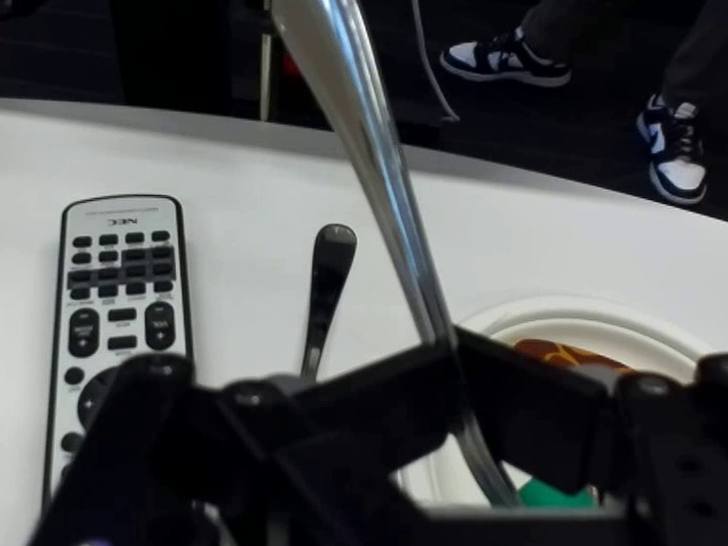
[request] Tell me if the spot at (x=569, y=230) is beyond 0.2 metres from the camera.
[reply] yes
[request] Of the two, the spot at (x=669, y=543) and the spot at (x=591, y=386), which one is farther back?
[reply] the spot at (x=591, y=386)
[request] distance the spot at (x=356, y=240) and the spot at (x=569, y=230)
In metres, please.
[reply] 0.104 metres
